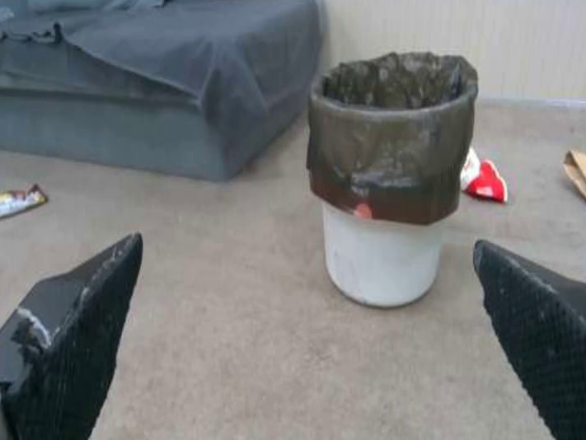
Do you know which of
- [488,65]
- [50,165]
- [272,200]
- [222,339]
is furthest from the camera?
[488,65]

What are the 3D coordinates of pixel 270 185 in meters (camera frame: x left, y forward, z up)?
(0.060, 1.078, 0.067)

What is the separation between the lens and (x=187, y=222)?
37.32 inches

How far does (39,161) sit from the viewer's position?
4.316 ft

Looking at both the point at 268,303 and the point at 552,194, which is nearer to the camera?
the point at 268,303

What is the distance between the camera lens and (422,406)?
0.537 m

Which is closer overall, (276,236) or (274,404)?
(274,404)

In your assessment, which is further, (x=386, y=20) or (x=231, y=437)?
(x=386, y=20)

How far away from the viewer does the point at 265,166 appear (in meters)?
1.176

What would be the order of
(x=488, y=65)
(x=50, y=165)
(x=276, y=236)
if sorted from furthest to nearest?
(x=488, y=65) → (x=50, y=165) → (x=276, y=236)

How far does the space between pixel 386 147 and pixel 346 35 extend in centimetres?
116.0

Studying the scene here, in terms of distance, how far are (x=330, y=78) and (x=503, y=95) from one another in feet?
3.435

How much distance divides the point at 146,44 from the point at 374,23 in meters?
0.917

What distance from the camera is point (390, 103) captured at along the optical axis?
776 millimetres

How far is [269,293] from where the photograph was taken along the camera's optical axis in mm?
733

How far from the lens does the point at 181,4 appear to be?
1.483 metres

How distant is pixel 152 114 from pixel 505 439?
0.984 m

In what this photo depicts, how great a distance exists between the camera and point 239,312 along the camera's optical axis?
2.280 ft

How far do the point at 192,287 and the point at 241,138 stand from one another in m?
0.414

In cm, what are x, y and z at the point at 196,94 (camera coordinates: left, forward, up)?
(23.2, 96.9, 22.6)

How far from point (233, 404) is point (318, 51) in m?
1.231

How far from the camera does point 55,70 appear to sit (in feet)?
3.724

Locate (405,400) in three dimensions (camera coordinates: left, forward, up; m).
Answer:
(-0.151, 0.545, -0.183)
